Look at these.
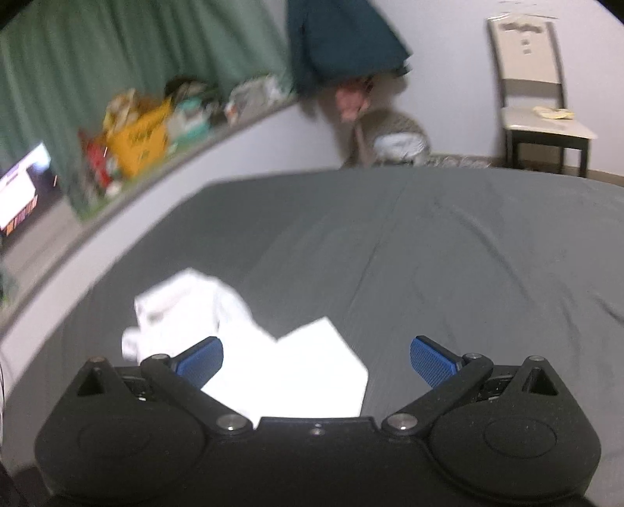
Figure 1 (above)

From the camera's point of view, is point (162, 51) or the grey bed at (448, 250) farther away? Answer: point (162, 51)
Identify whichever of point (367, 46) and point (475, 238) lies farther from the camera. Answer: point (367, 46)
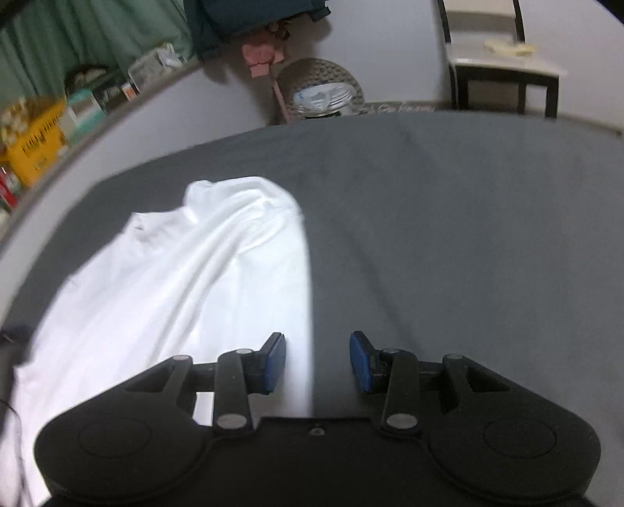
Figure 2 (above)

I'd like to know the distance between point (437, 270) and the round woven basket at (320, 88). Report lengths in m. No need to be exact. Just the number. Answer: 1.30
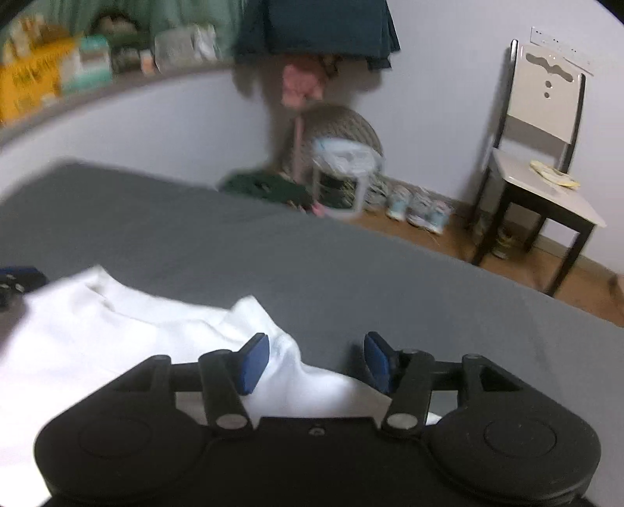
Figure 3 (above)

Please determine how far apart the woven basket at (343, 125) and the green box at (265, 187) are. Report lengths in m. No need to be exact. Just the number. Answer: 0.58
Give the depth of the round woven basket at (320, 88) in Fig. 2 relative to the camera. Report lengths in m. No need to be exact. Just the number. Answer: 1.17
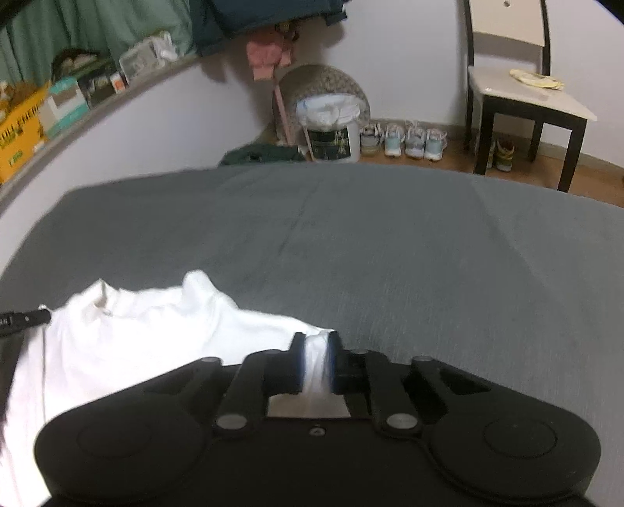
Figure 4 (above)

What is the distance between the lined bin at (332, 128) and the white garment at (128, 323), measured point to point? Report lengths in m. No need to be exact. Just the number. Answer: 1.02
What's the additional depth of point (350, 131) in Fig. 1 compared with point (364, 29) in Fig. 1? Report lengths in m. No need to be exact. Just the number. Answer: 0.68
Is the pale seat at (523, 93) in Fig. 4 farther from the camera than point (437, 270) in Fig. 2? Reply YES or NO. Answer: YES
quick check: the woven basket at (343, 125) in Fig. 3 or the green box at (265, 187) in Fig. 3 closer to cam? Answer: green box
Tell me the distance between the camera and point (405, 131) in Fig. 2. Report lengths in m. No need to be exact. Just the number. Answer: 0.30
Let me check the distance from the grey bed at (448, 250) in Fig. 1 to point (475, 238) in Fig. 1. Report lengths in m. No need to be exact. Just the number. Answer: 0.05
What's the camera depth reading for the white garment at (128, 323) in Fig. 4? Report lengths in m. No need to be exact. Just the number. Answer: 0.18
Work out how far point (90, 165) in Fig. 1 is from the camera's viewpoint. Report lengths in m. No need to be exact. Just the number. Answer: 1.00
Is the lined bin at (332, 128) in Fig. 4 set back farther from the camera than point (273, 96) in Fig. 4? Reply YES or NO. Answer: NO
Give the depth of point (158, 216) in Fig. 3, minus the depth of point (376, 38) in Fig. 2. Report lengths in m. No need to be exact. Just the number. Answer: -0.73
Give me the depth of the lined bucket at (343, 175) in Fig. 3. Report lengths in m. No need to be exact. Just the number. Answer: 1.05
